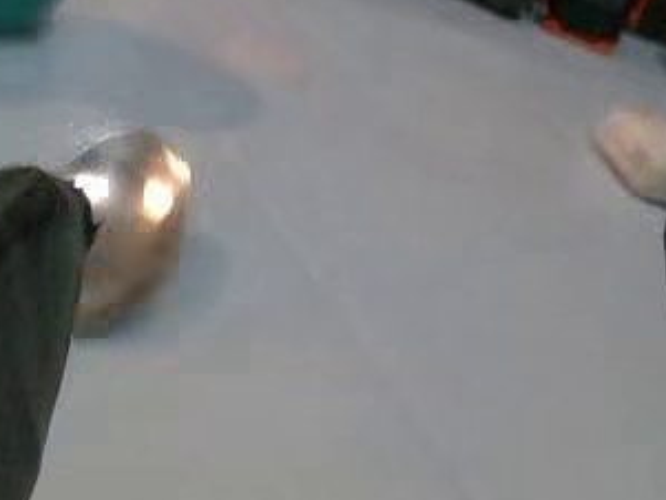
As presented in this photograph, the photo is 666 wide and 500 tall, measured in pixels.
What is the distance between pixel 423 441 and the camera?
0.211m

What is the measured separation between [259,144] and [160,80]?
52 mm

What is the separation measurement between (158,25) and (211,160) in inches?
4.62

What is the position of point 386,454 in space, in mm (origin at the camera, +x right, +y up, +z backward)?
(12, -45, -204)

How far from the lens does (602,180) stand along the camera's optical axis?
0.386 m

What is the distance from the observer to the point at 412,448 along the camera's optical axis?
20.9 cm

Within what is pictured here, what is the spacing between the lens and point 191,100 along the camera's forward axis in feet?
1.073

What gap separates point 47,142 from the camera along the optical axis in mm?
271

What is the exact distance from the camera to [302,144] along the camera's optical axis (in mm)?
322

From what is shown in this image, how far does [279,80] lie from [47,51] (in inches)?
3.75

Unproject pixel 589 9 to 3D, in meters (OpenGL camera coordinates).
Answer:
(0.178, 0.167, -0.613)

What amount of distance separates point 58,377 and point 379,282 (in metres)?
0.172

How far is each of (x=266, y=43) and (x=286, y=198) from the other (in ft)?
0.459

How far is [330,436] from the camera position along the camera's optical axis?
20.3 centimetres

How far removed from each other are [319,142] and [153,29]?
0.102 meters

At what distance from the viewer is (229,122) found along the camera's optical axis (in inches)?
12.63

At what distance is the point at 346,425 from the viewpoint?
0.208 metres

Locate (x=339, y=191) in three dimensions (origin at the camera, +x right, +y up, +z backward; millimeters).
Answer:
(2, 20, -302)
